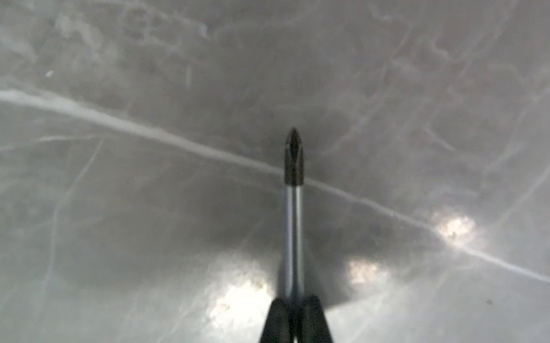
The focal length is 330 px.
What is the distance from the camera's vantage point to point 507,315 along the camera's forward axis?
98mm

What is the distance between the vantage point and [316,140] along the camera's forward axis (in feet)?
0.279

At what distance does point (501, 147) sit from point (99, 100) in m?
0.105

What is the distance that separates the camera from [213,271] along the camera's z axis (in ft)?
0.333

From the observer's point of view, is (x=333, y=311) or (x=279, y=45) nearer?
(x=279, y=45)

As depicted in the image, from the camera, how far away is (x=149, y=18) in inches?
3.08

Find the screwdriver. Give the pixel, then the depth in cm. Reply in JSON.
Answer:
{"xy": [294, 200], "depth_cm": 9.1}

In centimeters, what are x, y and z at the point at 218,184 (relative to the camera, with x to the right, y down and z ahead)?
(-1.5, 0.3, 9.2)

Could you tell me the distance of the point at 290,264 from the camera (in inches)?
3.85

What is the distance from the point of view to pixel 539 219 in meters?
0.087

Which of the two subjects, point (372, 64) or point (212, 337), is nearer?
point (372, 64)

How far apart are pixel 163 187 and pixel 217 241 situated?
0.069 feet

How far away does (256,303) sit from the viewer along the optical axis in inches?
4.10

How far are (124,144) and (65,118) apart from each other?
17 mm

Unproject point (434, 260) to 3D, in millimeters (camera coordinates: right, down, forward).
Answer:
(45, 23, 94)

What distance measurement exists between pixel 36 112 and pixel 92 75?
19 mm

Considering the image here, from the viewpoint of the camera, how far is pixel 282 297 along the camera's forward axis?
0.102m

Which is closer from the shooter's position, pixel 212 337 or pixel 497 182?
pixel 497 182
